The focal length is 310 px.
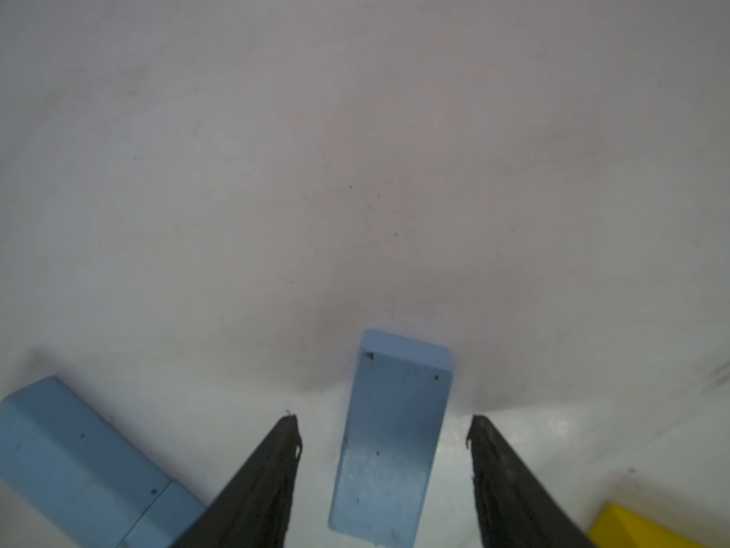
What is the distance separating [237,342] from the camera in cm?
11.3

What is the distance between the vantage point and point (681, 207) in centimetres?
8.4

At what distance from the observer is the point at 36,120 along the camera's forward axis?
0.358 ft

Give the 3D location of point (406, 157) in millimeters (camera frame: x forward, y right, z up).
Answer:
(94, 13, 34)

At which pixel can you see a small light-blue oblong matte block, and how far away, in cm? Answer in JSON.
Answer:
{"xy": [394, 427], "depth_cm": 9.3}

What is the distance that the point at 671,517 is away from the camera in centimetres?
10.1

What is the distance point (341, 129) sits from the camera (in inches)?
3.75

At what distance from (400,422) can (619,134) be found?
102 millimetres

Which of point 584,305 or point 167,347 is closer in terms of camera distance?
point 584,305

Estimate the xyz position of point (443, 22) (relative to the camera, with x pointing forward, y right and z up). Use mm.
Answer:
(86, 23, 69)

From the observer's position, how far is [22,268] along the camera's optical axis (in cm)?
11.9

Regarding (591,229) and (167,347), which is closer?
(591,229)

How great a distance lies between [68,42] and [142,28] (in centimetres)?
2.7

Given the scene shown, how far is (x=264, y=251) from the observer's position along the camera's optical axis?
0.11 metres

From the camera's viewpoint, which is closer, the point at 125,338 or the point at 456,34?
the point at 456,34

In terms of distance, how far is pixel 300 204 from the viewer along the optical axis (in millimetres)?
101

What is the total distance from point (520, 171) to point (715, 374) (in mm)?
86

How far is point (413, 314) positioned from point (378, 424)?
33 millimetres
